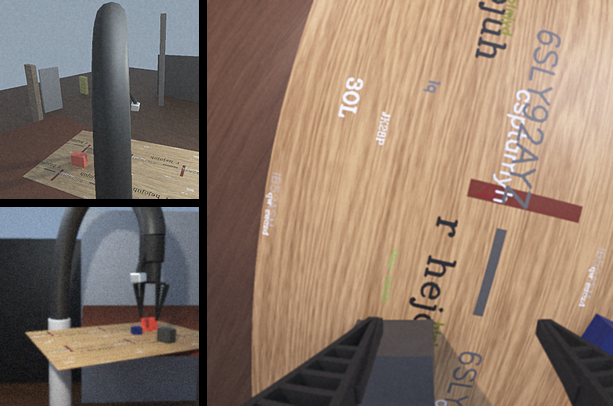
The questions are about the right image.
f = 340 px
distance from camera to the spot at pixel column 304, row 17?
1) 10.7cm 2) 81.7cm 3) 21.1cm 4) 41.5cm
2
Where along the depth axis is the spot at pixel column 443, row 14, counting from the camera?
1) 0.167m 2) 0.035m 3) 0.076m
1
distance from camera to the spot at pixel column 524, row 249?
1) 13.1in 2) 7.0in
2
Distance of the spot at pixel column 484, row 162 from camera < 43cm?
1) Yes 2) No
1
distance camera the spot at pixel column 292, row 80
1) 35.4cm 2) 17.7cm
2
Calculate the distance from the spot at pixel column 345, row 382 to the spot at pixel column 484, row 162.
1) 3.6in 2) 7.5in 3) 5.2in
3
